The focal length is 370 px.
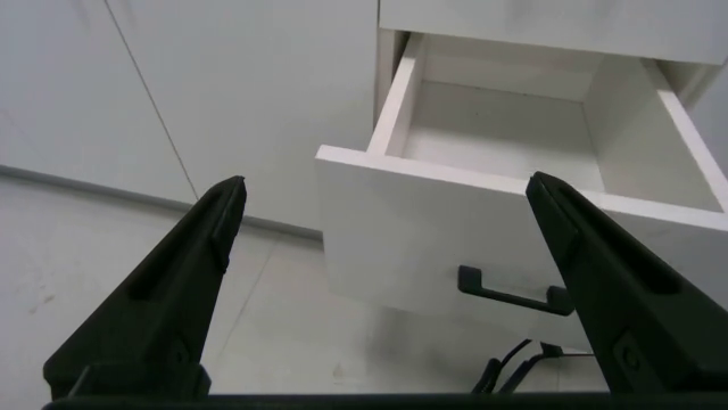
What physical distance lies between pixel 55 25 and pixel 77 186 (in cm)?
54.2

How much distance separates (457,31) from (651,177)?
10.80 inches

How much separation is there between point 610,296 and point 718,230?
0.778 feet

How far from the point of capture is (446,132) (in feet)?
1.914

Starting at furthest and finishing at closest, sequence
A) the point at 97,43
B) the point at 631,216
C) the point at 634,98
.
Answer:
the point at 97,43 > the point at 634,98 > the point at 631,216

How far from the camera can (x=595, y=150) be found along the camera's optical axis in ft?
1.789

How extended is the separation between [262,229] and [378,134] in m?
0.583

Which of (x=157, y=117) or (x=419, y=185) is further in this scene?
(x=157, y=117)

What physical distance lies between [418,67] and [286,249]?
1.669ft

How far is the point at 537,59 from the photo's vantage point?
23.21 inches

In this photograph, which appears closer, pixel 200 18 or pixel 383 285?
pixel 383 285

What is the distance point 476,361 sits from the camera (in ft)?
2.278

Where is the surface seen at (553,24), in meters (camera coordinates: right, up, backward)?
(0.207, 0.200, -0.397)

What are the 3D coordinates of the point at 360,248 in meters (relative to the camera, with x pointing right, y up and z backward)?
(-0.003, -0.037, -0.342)

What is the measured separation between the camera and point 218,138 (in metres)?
0.636

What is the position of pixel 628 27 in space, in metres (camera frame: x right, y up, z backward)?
(0.279, 0.190, -0.383)

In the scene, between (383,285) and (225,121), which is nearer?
(383,285)

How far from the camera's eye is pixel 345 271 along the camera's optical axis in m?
0.372

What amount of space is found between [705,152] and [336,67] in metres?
0.418

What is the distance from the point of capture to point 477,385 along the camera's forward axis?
658mm

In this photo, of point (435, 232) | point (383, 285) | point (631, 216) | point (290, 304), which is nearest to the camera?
point (631, 216)

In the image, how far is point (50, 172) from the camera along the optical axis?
842mm

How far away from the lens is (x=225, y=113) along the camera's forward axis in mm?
592
